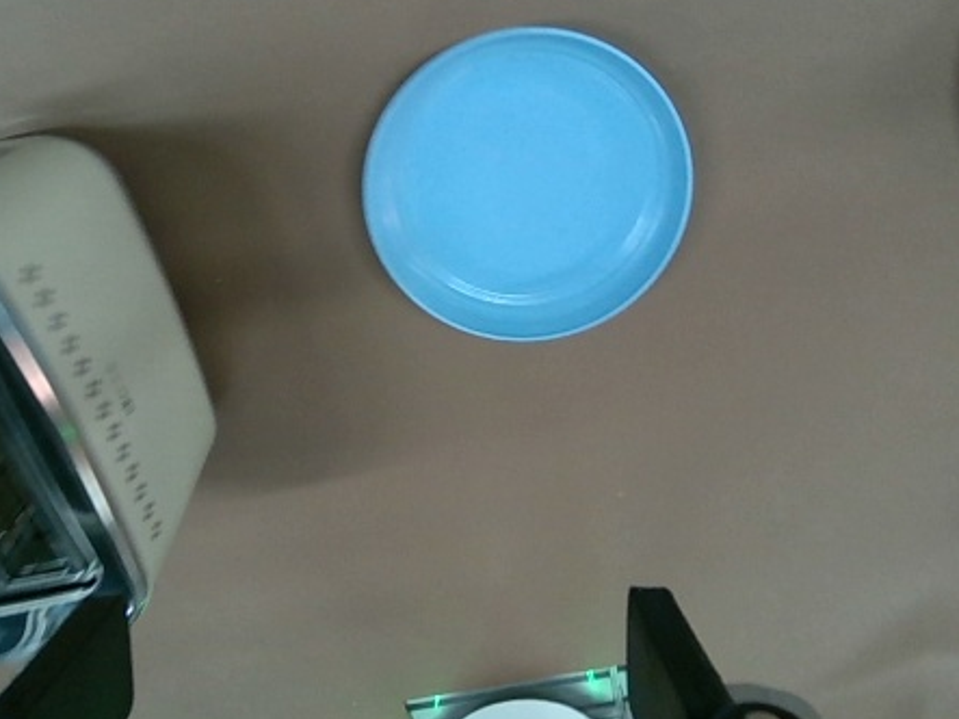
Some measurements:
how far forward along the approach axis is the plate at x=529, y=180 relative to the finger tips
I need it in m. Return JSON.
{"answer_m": 0.368}
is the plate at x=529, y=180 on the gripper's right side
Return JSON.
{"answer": true}
